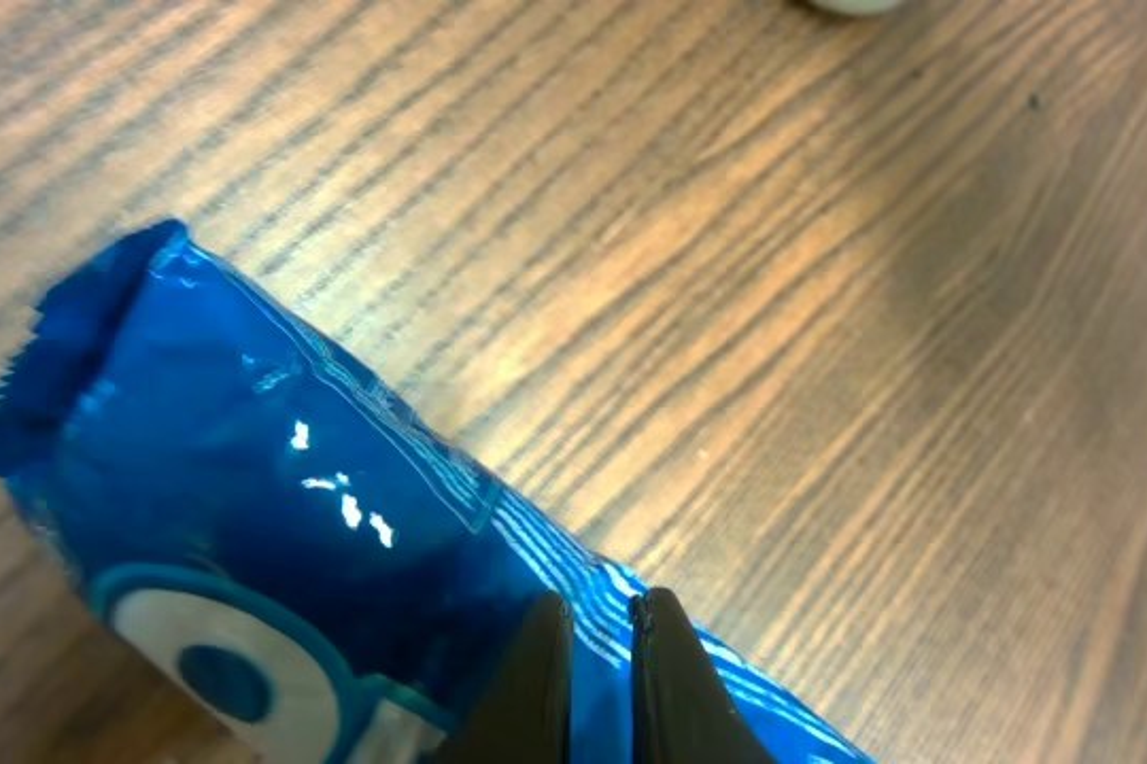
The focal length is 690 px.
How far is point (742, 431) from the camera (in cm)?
15.3
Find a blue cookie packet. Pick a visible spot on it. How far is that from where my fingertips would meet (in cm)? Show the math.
Where the fingertips would meet: at (586, 627), depth ≈ 9.5 cm
Blue cookie packet: at (289, 544), depth ≈ 7.9 cm
Forward = object depth − fingertip depth = 7.9 − 9.5 = -1.6 cm
Right of the fingertips ≈ -3.4 cm
Down from the fingertips ≈ -1.5 cm
Total distance = √(forward² + right² + down²) = √((-1.6)² + (-3.4)² + (-1.5)²) = 4.0 cm
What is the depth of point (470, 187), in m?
0.14
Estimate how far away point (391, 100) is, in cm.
13.3
